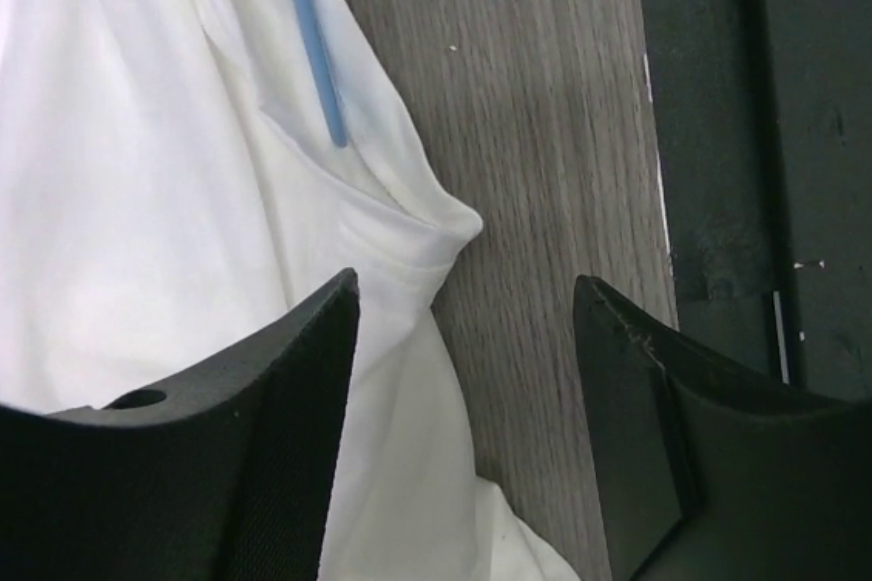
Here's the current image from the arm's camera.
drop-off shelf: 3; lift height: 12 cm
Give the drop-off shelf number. The drop-off shelf is number 3.
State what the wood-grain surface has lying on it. White cloth on the wood-grain surface
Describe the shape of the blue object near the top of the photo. It is long, thin and straight with a rounded end.
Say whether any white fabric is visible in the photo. Yes, white fabric is visible.
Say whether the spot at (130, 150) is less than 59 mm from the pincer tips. no
